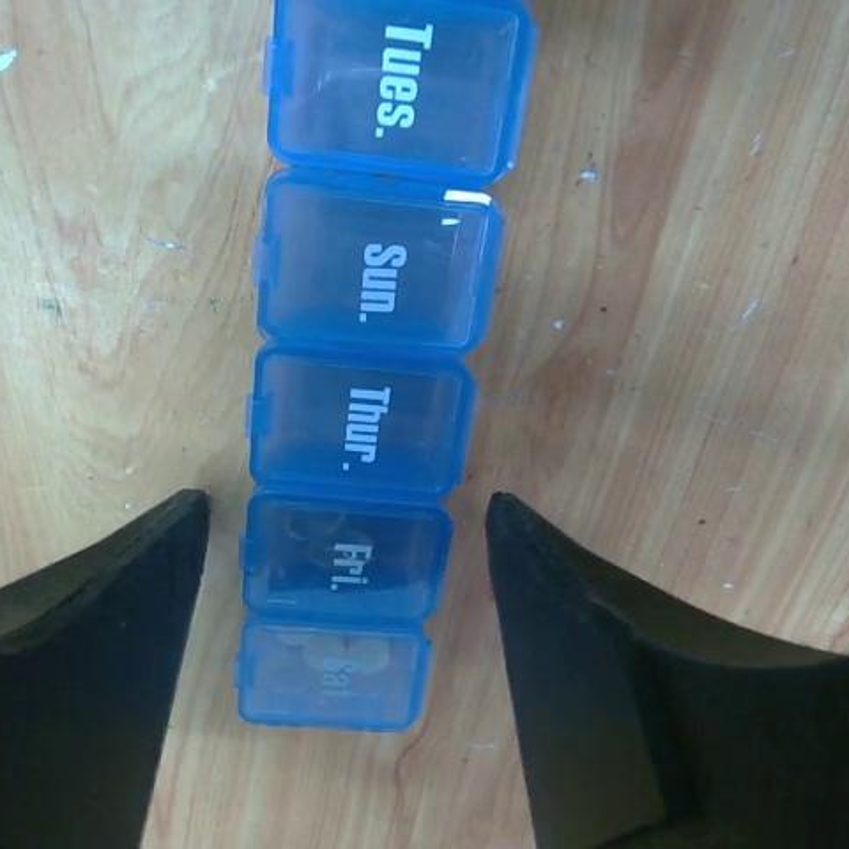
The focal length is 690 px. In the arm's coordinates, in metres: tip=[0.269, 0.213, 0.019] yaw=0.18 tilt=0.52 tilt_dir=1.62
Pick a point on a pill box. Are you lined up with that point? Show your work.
Pill box: pixel (382, 87)
Spot straight below the gripper: (345, 510)
Offset right in the image: about 0.007 m
Offset up in the image: about 0.081 m
Image right, in the arm's axes = (cos(yaw), sin(yaw)) = (cos(0.18), sin(0.18)) = (0.984, 0.179)
Image up, in the arm's axes = (-sin(yaw), cos(yaw)) = (-0.179, 0.984)
Move = offset right * image right + offset up * image up = 0.007 * (0.984, 0.179) + 0.081 * (-0.179, 0.984) = (-0.008, 0.081) m
Goal = tip + move = (0.269, 0.213) + (-0.008, 0.081) = (0.261, 0.294) m
Length of the move = sqrt((-0.008)^2 + 0.081^2) = 0.081 m
Lined up (within 0.02 m)? 0.081 >= 0.02, so no
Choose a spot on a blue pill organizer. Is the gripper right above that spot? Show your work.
Blue pill organizer: pixel (306, 676)
Spot straight below the gripper: (345, 510)
Offset right in the image: about -0.009 m
Offset up in the image: about -0.028 m
Image right, in the arm's axes = (cos(yaw), sin(yaw)) = (cos(0.18), sin(0.18)) = (0.984, 0.179)
Image up, in the arm's axes = (-sin(yaw), cos(yaw)) = (-0.179, 0.984)
Move = offset right * image right + offset up * image up = -0.009 * (0.984, 0.179) + (-0.028) * (-0.179, 0.984) = (-0.004, -0.029) m
Goal = tip + move = (0.269, 0.213) + (-0.004, -0.029) = (0.265, 0.184) m
Length of the move = sqrt((-0.004)^2 + (-0.029)^2) = 0.029 m
Lined up (within 0.02 m)? 0.029 >= 0.02, so no
